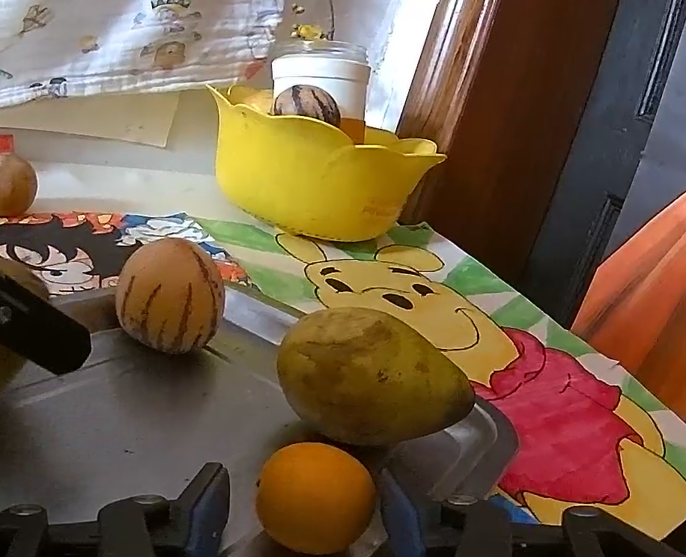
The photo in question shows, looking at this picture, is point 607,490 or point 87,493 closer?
point 87,493

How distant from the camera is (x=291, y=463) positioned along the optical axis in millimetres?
147

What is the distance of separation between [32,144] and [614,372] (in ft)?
1.744

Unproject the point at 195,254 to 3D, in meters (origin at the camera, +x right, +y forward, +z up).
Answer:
(-0.064, 0.238, 0.011)

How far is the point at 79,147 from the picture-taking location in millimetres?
483

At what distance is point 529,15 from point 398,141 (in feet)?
0.685

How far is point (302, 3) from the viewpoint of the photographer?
0.510 m

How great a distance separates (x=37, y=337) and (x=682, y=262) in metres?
0.629

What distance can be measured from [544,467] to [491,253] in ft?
1.463

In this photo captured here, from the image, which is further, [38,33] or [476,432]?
[38,33]

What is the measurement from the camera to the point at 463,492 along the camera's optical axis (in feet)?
0.566

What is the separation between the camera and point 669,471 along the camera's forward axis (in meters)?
0.284

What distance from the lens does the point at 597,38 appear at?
1.992 feet

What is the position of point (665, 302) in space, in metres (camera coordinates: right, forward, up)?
(0.373, 0.570, -0.018)

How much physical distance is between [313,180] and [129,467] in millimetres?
286

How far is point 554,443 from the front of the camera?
0.924 ft

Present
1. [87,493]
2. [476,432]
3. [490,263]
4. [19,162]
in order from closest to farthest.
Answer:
[87,493] → [476,432] → [19,162] → [490,263]

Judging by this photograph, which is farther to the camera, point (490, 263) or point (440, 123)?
point (490, 263)

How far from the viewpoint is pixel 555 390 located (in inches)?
13.40

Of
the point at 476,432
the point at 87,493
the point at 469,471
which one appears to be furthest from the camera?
the point at 476,432

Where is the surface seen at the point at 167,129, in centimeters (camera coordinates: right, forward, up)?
(-17.2, 52.6, 15.2)

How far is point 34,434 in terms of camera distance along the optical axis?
0.543 feet

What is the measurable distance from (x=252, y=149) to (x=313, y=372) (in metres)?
0.270
